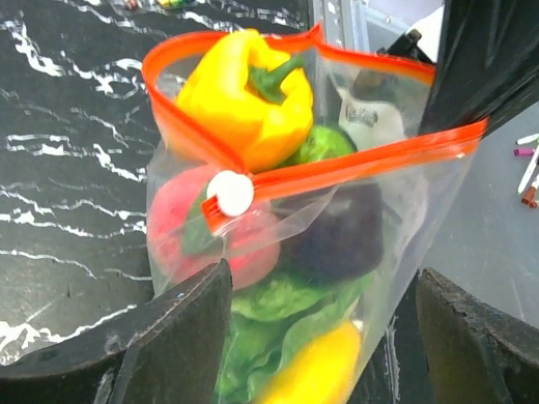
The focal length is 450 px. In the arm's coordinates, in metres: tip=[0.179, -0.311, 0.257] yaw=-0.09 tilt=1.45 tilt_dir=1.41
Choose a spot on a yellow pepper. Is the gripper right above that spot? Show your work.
Yellow pepper: pixel (218, 99)
Where the gripper would land: (165, 398)
Error right in the picture ≈ -0.039 m (measured in the arm's xy plane; from this camera angle, the point appears right of the landing spot)
Error up in the picture ≈ 0.090 m
Picture right, in the arm's axes = (cos(yaw), sin(yaw)) = (cos(-0.09), sin(-0.09)) = (0.996, -0.090)
Picture up, in the arm's axes = (-sin(yaw), cos(yaw)) = (0.090, 0.996)
Move = error right × picture right + error up × picture up = -0.039 × (0.996, -0.090) + 0.090 × (0.090, 0.996) = (-0.031, 0.093) m
Target = tip + move = (0.179, -0.311) + (-0.031, 0.093) = (0.148, -0.218) m
Distance to move = √((-0.031)² + 0.093²) = 0.098 m
Lined up (within 0.02 m)? 0.098 ≥ 0.02, so no
